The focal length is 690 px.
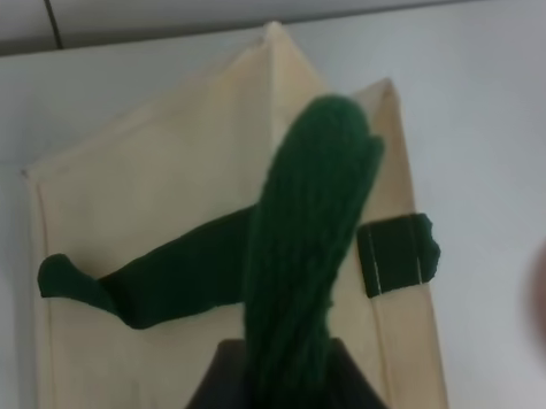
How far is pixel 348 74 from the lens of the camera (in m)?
0.499

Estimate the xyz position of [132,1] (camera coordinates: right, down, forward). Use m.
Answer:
(-0.094, -0.135, 0.470)

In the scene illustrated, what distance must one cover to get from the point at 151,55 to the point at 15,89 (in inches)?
3.63

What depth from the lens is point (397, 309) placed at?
0.448 metres

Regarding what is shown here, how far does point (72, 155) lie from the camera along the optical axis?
44.1 cm

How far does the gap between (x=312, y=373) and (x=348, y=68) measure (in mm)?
420

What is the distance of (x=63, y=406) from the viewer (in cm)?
41.5

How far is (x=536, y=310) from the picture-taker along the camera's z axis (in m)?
0.476

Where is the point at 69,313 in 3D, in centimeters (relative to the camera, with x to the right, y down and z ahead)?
(-12.4, 6.6, 42.3)

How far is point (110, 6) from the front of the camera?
18.49 inches

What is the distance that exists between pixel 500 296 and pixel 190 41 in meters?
0.276

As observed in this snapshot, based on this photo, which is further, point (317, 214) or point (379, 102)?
point (379, 102)

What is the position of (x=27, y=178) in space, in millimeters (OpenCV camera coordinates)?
(-158, -17, 448)

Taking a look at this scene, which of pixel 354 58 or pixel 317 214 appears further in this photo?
pixel 354 58

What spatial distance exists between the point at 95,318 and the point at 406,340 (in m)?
0.195

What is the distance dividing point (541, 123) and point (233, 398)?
1.534 feet

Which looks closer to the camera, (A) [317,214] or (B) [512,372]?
(A) [317,214]

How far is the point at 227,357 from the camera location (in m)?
0.110

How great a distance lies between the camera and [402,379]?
0.442 metres

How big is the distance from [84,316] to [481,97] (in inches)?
12.38

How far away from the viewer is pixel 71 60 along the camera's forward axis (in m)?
0.473
